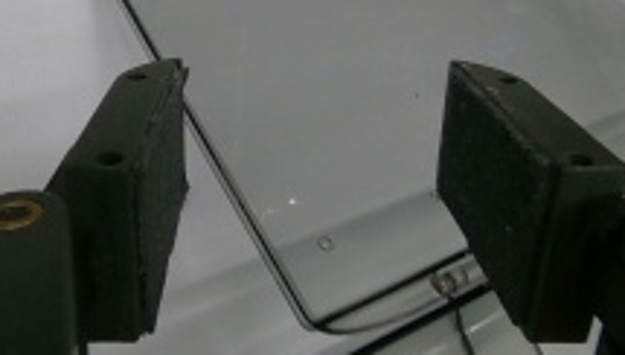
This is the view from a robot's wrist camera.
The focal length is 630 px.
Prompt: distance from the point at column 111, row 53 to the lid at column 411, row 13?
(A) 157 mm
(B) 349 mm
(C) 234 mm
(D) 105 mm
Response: (D) 105 mm

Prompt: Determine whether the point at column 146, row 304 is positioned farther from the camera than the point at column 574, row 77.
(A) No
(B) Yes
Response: (A) No

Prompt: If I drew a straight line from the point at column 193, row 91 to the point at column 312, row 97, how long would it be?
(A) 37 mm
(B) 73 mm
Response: (A) 37 mm

